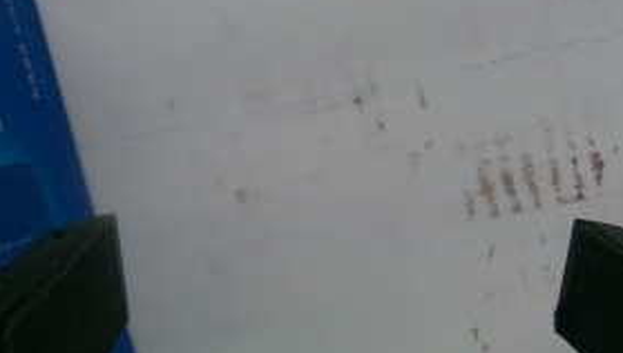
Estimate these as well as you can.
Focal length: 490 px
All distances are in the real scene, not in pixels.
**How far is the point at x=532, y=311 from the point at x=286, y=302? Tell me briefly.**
Looks like 13.0 centimeters.

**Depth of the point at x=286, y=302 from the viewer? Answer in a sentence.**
That's 25.5 centimeters.

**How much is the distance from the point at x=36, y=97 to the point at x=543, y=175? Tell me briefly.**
approx 24.9 centimeters

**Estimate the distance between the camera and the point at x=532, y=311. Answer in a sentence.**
The depth is 25.6 centimeters.

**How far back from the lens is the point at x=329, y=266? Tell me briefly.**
About 25.4 centimeters from the camera.

